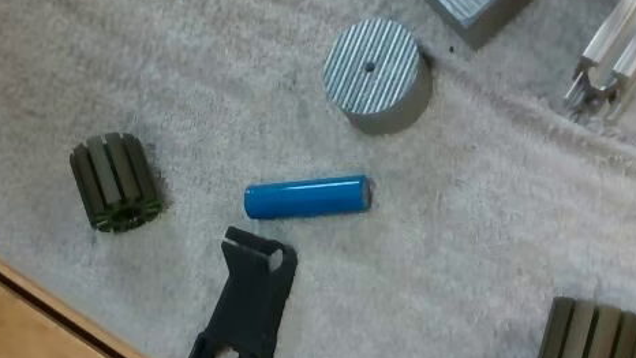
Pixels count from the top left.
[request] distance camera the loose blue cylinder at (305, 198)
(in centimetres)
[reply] About 42.1 cm
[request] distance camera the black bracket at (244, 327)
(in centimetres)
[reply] About 42.2 cm
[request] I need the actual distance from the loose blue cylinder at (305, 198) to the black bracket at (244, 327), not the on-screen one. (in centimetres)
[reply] About 7.2 cm
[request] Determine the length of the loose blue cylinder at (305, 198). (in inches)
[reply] About 2.7 in
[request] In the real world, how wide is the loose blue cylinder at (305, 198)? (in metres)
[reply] About 0.018 m
